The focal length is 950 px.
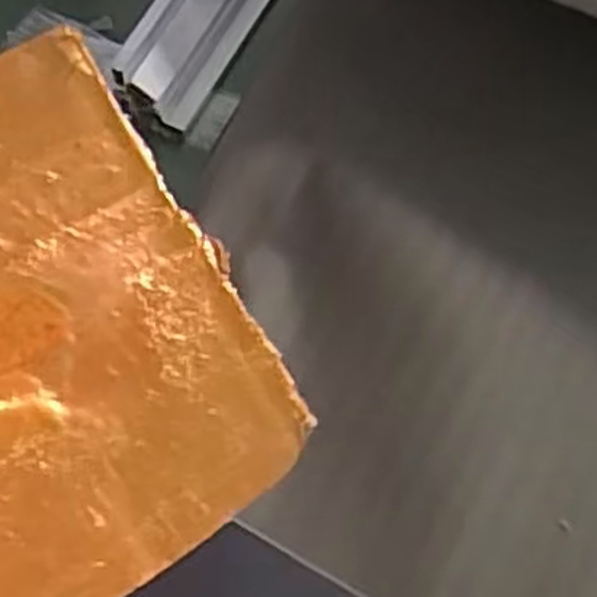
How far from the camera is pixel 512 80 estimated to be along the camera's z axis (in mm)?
1451

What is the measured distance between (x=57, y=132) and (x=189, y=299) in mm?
74

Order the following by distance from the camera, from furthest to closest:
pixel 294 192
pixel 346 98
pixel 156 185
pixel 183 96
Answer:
1. pixel 346 98
2. pixel 183 96
3. pixel 294 192
4. pixel 156 185

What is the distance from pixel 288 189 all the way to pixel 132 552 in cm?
94.7

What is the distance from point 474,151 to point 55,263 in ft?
4.168

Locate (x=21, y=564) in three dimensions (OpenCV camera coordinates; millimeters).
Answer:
(-85, 81, 292)

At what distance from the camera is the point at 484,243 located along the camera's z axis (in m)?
1.536

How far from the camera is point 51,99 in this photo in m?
0.319

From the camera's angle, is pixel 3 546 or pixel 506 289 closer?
pixel 3 546

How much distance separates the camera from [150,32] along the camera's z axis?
1.398m

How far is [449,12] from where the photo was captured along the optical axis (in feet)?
4.724

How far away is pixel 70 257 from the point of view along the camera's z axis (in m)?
0.311

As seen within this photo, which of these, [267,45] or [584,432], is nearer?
[584,432]

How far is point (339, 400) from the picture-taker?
124.2cm

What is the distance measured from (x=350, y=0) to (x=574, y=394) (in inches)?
26.40

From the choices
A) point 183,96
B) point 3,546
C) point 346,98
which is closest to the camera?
point 3,546

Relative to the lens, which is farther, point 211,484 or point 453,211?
point 453,211

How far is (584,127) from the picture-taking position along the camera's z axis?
144.6 cm

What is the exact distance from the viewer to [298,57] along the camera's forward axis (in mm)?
1525

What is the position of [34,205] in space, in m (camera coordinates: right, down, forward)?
(-0.089, -0.031, 0.310)

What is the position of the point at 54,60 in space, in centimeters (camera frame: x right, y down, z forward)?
(-8.5, -8.3, 31.9)

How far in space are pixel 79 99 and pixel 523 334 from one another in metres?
1.074

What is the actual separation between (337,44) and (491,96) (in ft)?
0.827
